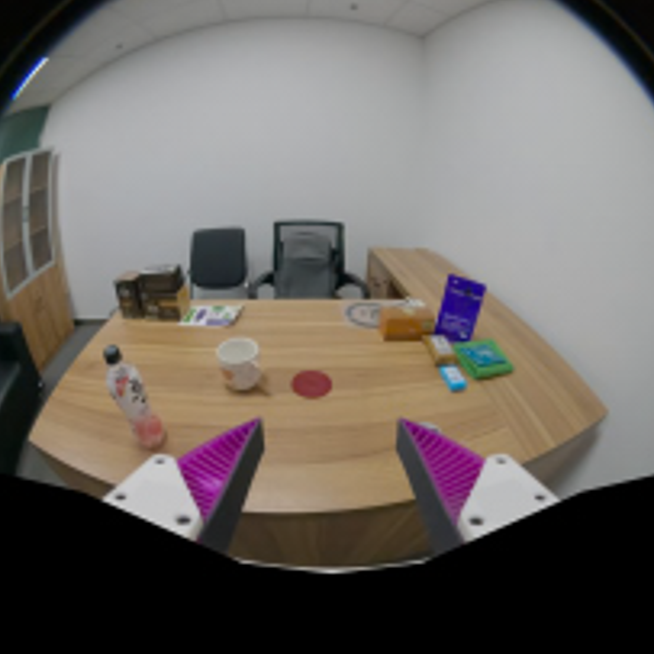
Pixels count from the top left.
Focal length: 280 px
1. If I'm looking through this camera, how far away is the purple card at (462, 304)? (Unit: cm) A rough figure will do. Leave out the unit.
76
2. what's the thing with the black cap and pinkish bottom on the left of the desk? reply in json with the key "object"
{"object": "bottle"}
3. distance camera the plate at (362, 317)
(Unit: cm) A rough figure will do. Leave out the unit.
91
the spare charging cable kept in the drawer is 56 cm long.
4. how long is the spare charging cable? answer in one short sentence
the spare charging cable is 56 cm long.
5. depth check: the small pink disc at (317, 381) beyond the white cup at (243, 365)?
yes
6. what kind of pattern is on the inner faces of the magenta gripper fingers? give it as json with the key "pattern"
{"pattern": "parallel ridges"}
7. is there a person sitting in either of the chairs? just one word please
no
8. Depth-wise, the spot at pixel (269, 140) or the wooden table at (327, 417): which comes first?
wooden table at (327, 417)
